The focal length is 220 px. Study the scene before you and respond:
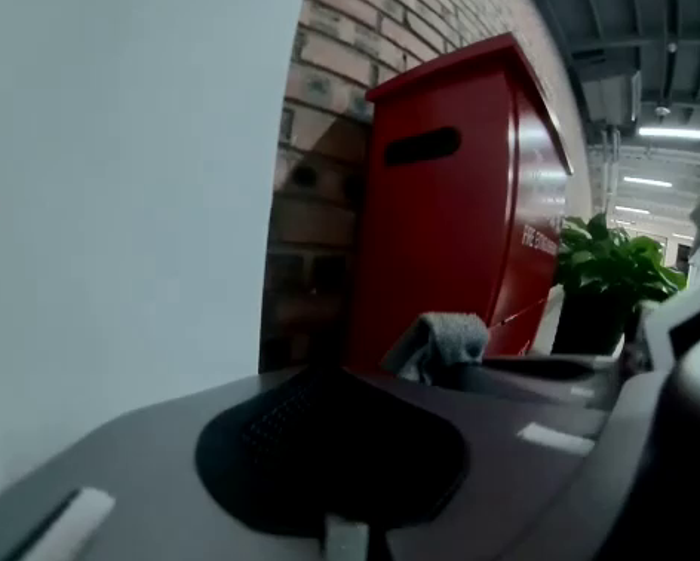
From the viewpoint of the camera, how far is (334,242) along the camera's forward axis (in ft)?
0.986

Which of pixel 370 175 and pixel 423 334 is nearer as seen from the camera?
pixel 423 334

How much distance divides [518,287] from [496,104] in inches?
6.50

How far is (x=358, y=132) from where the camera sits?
0.271 metres

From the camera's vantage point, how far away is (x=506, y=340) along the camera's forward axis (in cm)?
22.7

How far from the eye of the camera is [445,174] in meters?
0.187

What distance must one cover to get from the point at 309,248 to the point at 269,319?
108 millimetres

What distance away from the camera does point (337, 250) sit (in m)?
0.306

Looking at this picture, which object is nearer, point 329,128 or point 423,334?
point 423,334

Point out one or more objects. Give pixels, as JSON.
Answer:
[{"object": "open ceiling", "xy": [619, 40]}, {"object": "smooth white wall", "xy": [101, 174]}, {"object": "potted plant", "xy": [607, 266]}]

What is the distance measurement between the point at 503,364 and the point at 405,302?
0.376ft

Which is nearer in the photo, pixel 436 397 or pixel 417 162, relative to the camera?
pixel 436 397

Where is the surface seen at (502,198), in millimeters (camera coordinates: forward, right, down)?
(150, 119, -60)

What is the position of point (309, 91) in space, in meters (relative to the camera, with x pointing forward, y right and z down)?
(0.217, -0.045, -0.234)

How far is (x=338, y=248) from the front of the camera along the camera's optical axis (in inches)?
12.06

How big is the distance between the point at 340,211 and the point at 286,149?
107 mm

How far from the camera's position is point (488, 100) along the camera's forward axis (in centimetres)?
13.9

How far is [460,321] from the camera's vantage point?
0.463 feet
